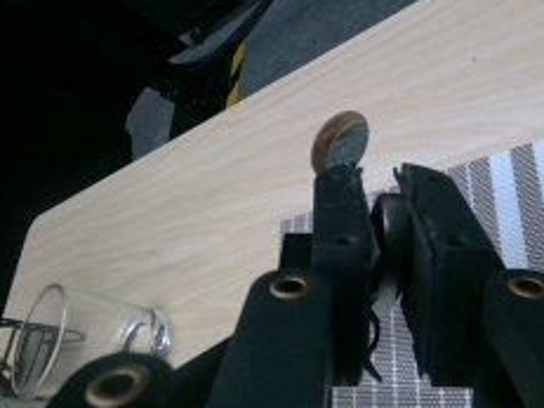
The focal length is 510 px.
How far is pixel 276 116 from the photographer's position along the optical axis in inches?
15.80

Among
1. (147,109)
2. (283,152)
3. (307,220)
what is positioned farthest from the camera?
(147,109)

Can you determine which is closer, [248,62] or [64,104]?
[64,104]

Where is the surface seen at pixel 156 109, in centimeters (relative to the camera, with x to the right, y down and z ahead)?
(-44.5, -37.2, 205.2)

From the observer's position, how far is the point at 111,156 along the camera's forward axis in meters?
1.69

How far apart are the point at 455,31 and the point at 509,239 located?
136 mm

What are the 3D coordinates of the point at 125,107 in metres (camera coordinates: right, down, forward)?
(-0.495, -0.335, 1.811)

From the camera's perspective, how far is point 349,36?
54.14 inches

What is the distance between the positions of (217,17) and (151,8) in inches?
9.69

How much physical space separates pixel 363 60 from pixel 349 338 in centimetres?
29.6

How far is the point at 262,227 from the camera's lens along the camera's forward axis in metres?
0.37

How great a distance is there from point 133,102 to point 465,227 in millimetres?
1875

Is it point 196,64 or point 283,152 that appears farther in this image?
point 196,64

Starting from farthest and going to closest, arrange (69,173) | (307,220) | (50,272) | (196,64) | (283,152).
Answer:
1. (196,64)
2. (69,173)
3. (50,272)
4. (283,152)
5. (307,220)

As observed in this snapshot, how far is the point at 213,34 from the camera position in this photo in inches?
76.91

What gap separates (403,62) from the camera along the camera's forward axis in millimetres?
317

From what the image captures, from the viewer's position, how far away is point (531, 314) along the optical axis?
6.4 centimetres

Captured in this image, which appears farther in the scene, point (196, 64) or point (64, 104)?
point (196, 64)

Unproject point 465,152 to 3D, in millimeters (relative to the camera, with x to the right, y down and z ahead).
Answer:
(103, -28, 263)

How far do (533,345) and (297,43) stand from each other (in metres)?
1.57

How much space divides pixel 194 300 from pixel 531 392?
1.178ft

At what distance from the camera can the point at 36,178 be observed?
4.908 ft

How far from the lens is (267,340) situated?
64 millimetres
